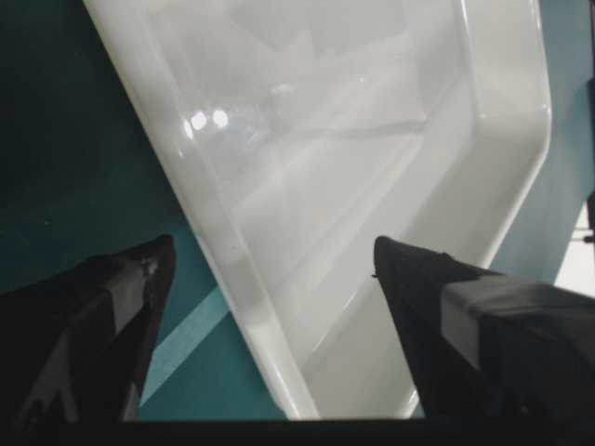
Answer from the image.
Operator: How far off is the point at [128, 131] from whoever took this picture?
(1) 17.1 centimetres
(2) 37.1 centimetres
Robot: 1
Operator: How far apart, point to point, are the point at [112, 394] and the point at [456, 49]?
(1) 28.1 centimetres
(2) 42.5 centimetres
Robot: 1
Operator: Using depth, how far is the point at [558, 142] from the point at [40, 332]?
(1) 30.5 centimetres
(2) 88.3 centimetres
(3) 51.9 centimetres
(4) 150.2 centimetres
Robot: 3
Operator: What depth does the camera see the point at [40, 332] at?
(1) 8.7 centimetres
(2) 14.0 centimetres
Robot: 1
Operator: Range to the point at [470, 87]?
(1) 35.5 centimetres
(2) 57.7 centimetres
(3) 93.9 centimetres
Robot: 1
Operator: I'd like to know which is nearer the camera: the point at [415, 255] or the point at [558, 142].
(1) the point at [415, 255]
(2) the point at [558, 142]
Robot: 1
